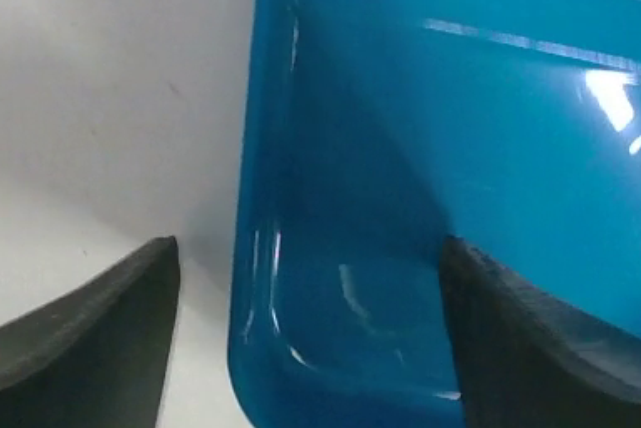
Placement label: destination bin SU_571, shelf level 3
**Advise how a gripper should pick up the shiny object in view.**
Pinch its raised rim gently

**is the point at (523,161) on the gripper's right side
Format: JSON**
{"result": true}

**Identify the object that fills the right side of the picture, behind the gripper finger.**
It is a glossy blue tray-like object with a raised rim and a rounded corner.

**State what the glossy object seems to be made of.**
It seems to be made of smooth, shiny plastic.

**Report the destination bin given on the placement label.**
The destination bin is SU_571.

